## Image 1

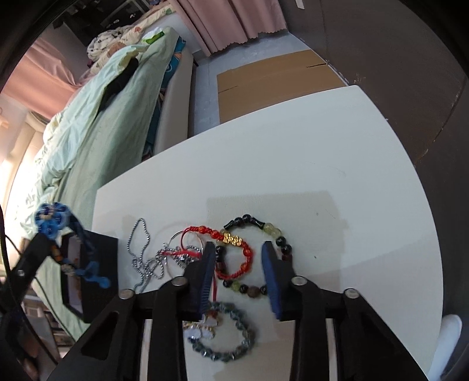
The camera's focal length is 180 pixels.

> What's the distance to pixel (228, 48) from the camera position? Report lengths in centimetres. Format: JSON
{"answer_cm": 110.1}
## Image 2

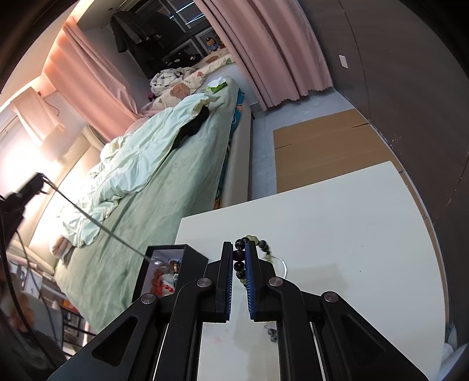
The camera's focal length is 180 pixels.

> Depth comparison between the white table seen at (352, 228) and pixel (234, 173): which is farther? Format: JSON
{"answer": "pixel (234, 173)"}
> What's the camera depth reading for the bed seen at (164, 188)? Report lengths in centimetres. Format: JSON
{"answer_cm": 54.2}
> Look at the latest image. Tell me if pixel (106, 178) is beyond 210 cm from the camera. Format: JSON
{"answer": false}
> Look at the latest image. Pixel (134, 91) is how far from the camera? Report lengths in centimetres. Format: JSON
{"answer_cm": 151.5}
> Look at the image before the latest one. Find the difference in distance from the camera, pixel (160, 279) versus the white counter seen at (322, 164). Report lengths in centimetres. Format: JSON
{"answer_cm": 2.5}
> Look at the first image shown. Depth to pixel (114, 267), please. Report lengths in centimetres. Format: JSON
{"answer_cm": 18.2}
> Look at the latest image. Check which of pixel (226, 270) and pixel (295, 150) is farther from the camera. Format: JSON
{"answer": "pixel (295, 150)"}
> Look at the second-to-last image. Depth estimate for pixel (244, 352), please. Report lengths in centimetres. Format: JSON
{"answer_cm": 10.9}
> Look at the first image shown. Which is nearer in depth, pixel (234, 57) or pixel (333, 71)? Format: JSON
{"answer": "pixel (333, 71)"}
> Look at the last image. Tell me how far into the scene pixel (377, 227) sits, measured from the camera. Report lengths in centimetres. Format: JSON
{"answer_cm": 18.1}
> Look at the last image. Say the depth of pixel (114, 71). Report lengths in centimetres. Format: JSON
{"answer_cm": 114.7}
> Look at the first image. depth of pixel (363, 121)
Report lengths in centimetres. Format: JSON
{"answer_cm": 12.6}
